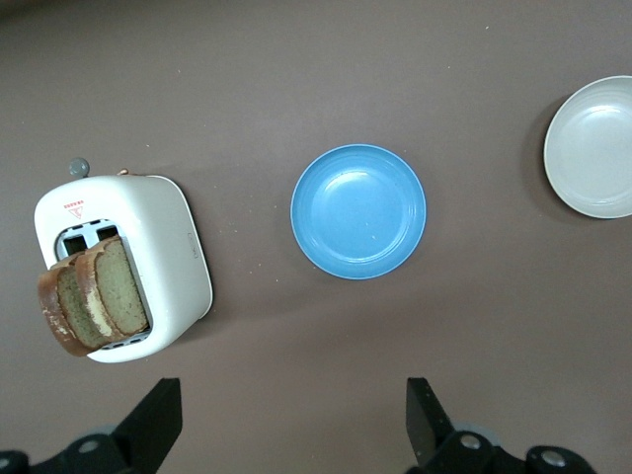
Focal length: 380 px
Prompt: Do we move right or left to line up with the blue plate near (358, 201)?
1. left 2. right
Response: 2

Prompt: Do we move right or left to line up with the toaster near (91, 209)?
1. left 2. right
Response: 1

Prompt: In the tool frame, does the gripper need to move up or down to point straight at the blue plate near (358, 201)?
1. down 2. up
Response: 2

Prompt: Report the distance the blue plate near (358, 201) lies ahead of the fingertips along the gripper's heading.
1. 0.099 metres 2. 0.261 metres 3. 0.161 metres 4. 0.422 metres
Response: 4

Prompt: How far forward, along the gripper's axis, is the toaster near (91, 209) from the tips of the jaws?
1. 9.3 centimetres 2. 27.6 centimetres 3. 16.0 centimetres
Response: 2

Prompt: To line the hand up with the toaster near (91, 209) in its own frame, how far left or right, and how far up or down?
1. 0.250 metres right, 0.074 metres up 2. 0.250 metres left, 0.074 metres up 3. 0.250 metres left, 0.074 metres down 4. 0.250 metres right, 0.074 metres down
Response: 2

